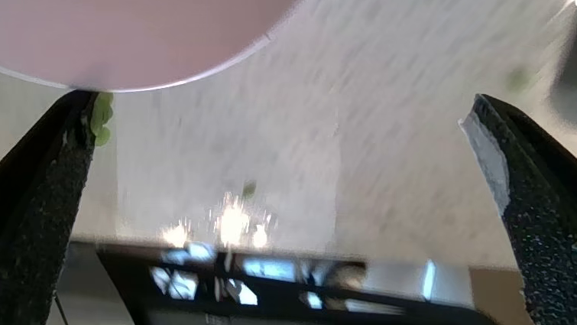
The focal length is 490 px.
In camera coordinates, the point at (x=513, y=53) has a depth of 15.5cm.
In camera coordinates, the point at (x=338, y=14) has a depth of 14.7cm.
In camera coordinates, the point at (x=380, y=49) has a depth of 15.5cm.
